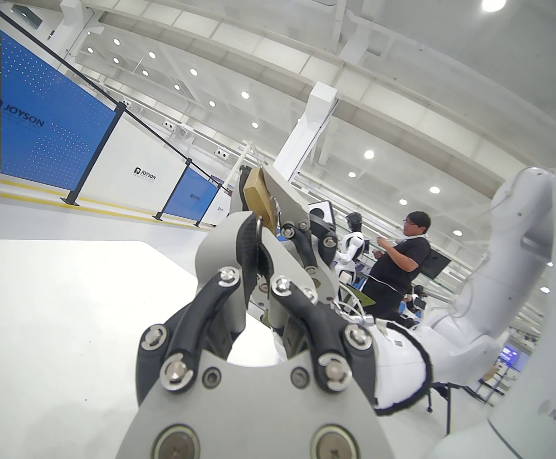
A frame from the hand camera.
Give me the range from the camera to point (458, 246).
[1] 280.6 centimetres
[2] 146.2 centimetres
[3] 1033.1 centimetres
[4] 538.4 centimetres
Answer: [4] 538.4 centimetres
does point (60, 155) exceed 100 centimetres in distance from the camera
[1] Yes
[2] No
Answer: [1] Yes
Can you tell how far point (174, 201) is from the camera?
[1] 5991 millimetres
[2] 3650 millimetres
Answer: [2] 3650 millimetres
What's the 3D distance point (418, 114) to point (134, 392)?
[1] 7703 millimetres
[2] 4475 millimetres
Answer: [2] 4475 millimetres
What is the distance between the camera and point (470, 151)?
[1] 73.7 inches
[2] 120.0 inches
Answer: [2] 120.0 inches
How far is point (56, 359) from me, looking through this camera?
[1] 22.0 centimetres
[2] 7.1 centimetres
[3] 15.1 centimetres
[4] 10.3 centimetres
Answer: [1] 22.0 centimetres
